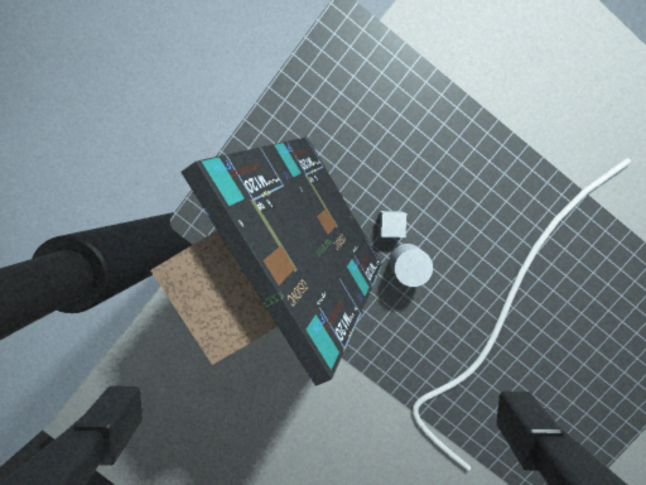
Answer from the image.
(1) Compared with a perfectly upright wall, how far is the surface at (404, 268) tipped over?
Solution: 90°
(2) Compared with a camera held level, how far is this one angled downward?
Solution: 82°
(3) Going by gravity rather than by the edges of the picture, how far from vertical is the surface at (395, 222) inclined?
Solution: 90°
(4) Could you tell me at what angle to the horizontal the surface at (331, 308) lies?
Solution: 73°
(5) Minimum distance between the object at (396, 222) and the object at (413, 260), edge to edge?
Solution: 11 millimeters
